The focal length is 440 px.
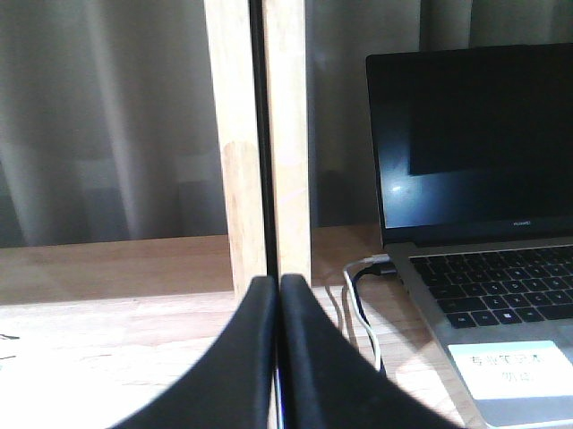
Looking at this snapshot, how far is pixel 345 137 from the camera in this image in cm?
58.8

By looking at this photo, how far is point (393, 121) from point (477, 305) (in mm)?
205

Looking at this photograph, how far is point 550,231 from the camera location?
0.485 m

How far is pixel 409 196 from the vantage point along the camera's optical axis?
1.585ft

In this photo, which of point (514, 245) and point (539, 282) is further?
point (514, 245)

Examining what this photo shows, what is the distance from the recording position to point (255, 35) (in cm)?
18.3

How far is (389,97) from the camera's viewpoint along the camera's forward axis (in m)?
0.472

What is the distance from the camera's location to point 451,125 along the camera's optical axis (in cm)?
47.5

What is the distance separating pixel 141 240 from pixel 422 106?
37.5 centimetres

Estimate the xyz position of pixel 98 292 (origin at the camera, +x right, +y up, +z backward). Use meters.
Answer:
(-0.183, -0.103, -0.458)

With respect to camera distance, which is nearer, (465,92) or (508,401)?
(508,401)

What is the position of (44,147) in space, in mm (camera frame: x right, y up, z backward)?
(-303, 62, -583)

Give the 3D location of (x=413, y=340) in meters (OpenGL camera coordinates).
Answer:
(0.114, -0.120, -0.361)

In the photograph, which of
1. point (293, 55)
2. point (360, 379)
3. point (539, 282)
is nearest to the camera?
point (360, 379)

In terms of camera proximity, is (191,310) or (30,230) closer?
(191,310)

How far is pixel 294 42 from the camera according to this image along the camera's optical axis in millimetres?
181

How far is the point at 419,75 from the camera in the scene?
1.537 ft

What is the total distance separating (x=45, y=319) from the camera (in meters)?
0.420

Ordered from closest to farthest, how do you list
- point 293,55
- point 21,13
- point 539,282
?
point 293,55, point 539,282, point 21,13

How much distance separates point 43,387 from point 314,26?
0.467m

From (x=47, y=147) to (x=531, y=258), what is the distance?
587mm

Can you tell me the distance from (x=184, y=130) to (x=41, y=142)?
0.186 meters

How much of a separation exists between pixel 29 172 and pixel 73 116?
0.324 feet
